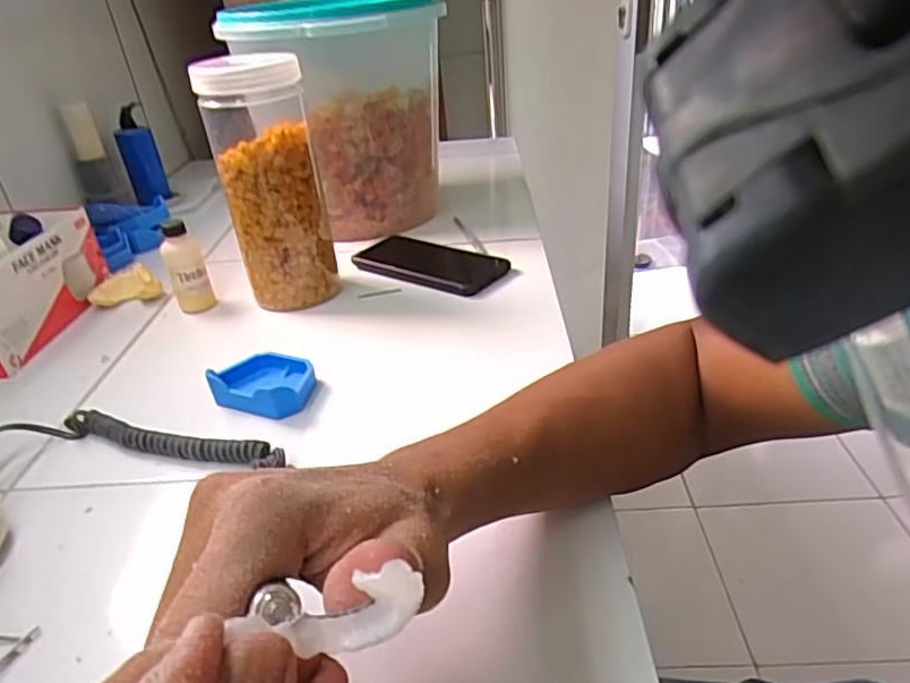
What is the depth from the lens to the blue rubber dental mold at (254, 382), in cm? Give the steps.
Opposite edges: (206, 371), (312, 397)
Real span parallel to the image plane: about 8.5 cm
Span in pixels = sqrt((312 - 206)^2 + (397 - 371)^2) = 109 px
Focal length: about 660 px
Depth = focal length * real span / span in pixels = 660 * 8.5 / 109 = 51.5 cm
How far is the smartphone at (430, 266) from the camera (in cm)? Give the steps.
Opposite edges: (358, 252), (498, 281)
Real span parallel to the image plane: about 15.2 cm
Span in pixels = sqrt((498 - 358)^2 + (281 - 252)^2) = 143 px
Depth = focal length * real span / span in pixels = 660 * 15.2 / 143 = 70.2 cm
